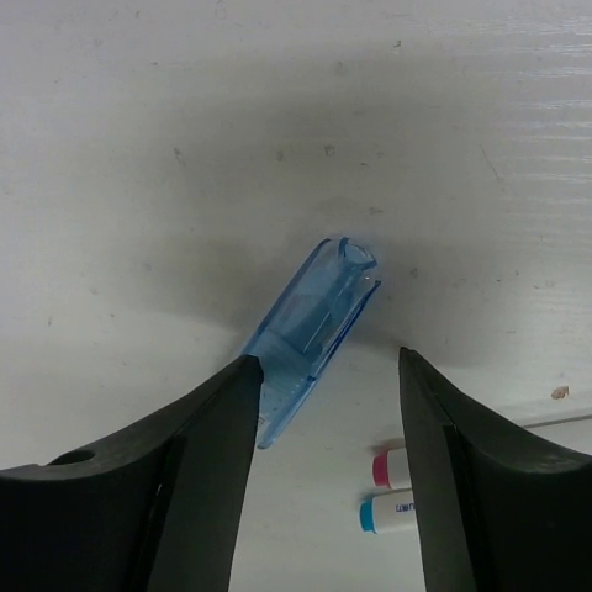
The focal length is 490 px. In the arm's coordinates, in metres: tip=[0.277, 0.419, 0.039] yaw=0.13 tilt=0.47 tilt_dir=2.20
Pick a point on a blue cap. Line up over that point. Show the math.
Blue cap: pixel (366, 517)
Going straight down, the gripper lands at: (329, 362)
Gap right in the image ≈ 0.010 m
Gap up in the image ≈ -0.074 m
Image right, in the arm's axes = (cos(yaw), sin(yaw)) = (cos(0.13), sin(0.13)) = (0.992, 0.130)
Image up, in the arm's axes = (-sin(yaw), cos(yaw)) = (-0.130, 0.992)
Move = gap right · image right + gap up · image up = 0.010 · (0.992, 0.130) + (-0.074) · (-0.130, 0.992) = (0.020, -0.072) m
Goal = tip + move = (0.277, 0.419) + (0.020, -0.072) = (0.297, 0.347) m
Length of the move = √(0.020² + (-0.072)²) = 0.075 m
Lined up before the move (within 0.02 m)? 0.075 ≥ 0.02, so no
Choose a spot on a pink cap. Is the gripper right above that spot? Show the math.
Pink cap: pixel (381, 461)
Going straight down, the gripper lands at: (329, 362)
Gap right in the image ≈ 0.016 m
Gap up in the image ≈ -0.045 m
Image right, in the arm's axes = (cos(yaw), sin(yaw)) = (cos(0.13), sin(0.13)) = (0.992, 0.130)
Image up, in the arm's axes = (-sin(yaw), cos(yaw)) = (-0.130, 0.992)
Move = gap right · image right + gap up · image up = 0.016 · (0.992, 0.130) + (-0.045) · (-0.130, 0.992) = (0.022, -0.043) m
Goal = tip + move = (0.277, 0.419) + (0.022, -0.043) = (0.299, 0.376) m
Length of the move = √(0.022² + (-0.043)²) = 0.048 m
Lined up (within 0.02 m)? 0.048 ≥ 0.02, so no
